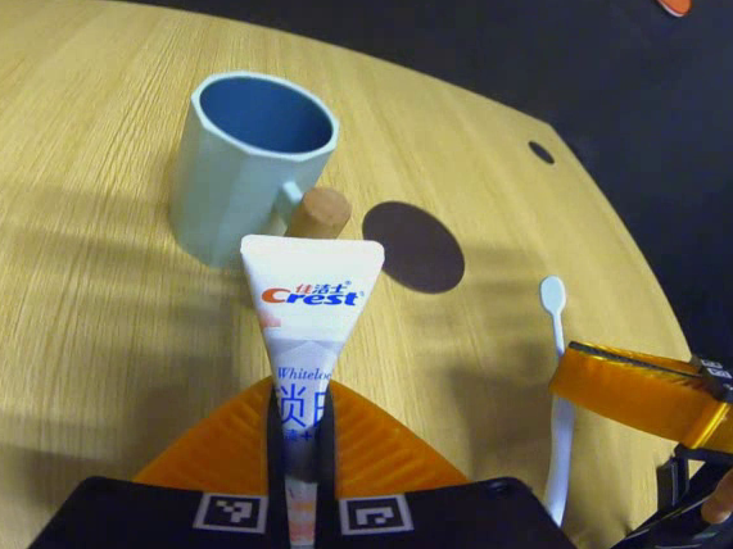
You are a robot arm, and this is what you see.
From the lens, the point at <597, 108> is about 21.6 in away.
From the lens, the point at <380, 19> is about 19.3 in away.
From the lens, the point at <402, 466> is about 4.0 in away.
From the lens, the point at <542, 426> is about 11.6 in away.
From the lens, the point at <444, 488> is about 3.4 in away.
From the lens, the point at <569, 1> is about 16.7 in away.
